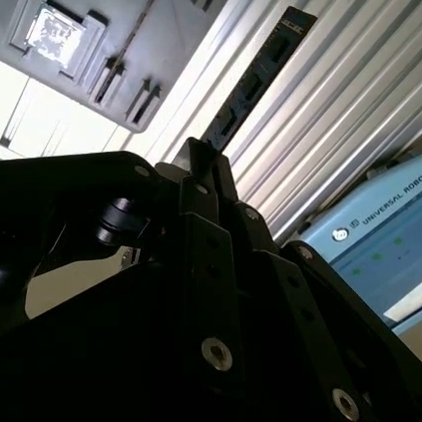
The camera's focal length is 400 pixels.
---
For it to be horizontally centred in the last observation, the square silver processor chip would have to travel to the right.
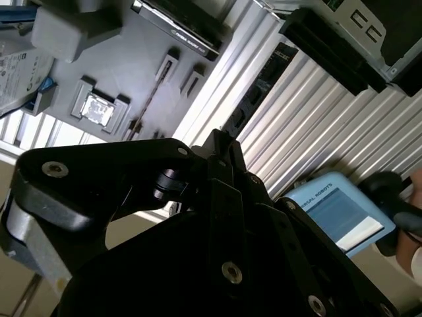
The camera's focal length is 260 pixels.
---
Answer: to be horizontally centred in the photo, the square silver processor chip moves right.
